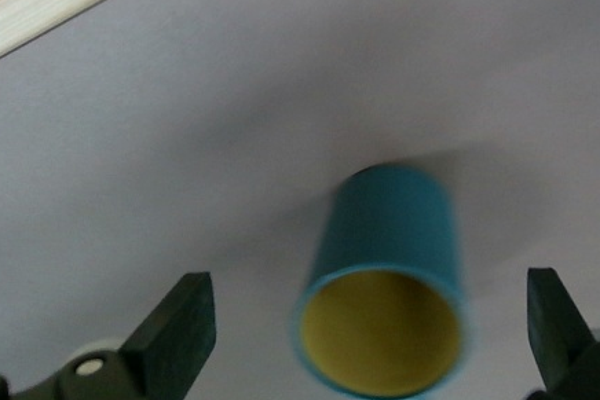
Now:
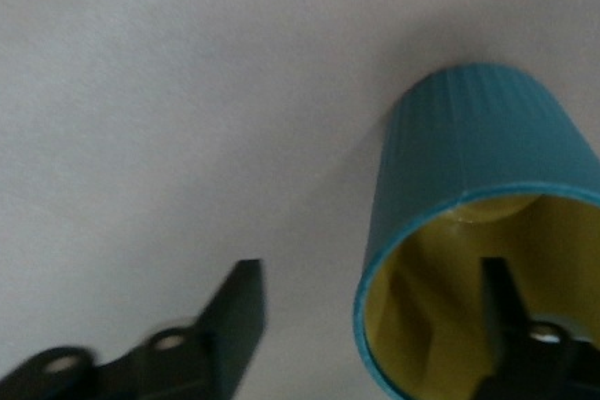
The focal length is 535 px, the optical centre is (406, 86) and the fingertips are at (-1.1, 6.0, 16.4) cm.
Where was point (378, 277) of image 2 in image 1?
[309, 301]
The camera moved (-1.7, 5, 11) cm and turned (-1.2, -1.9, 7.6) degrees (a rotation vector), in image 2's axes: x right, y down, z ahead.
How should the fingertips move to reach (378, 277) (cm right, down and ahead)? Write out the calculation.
In image 1: (309, 301)
Lens distortion: small, but there's too little parallax to triangulate reliably
Depth ~ 14.9 cm
Right of the camera = (x - centre x) * depth / focal length = (378 - 406) * 14.9 / 535 = -0.8 cm
Down from the camera = (y - centre y) * depth / focal length = (277 - 86) * 14.9 / 535 = 5.3 cm
From the fingertips = (right, down, depth) - fingertips = (-0.8, 5.3, 14.9) - (-1.1, 6.0, 16.4) = (0.3, -0.7, -1.5) cm
Would the fingertips close on that exact spot? yes
